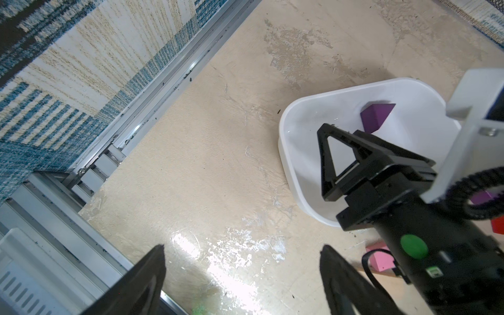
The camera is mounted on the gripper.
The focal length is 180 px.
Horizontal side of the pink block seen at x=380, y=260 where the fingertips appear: left
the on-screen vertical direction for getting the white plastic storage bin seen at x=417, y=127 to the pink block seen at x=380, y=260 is down
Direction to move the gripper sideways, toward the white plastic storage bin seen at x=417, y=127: right.
